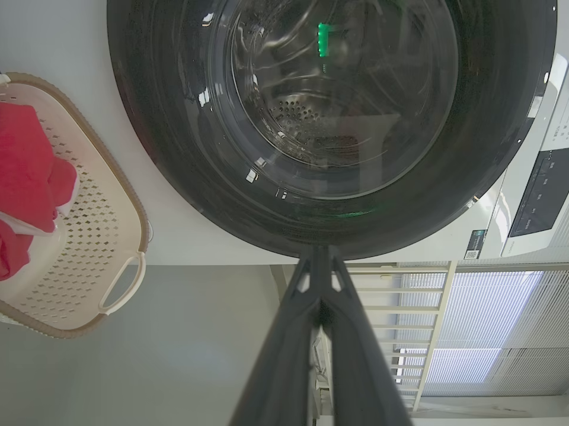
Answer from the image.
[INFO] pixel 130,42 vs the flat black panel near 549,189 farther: the flat black panel near 549,189
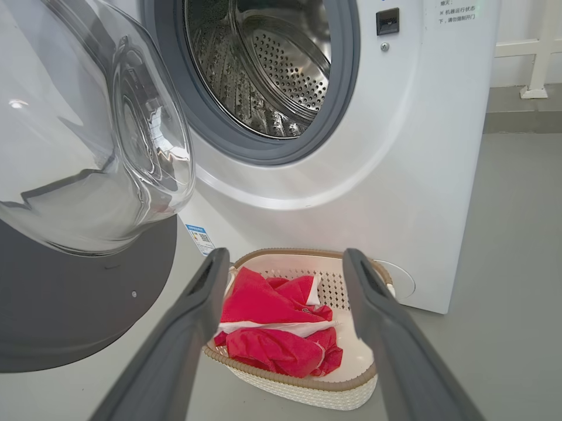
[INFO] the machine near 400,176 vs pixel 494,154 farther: pixel 494,154
